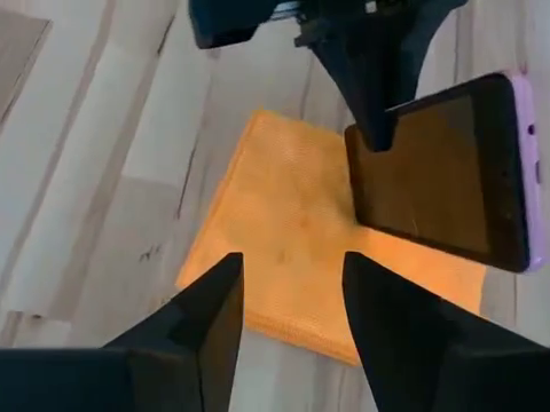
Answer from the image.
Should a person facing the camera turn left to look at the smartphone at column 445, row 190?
yes
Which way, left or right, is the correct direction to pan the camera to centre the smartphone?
right
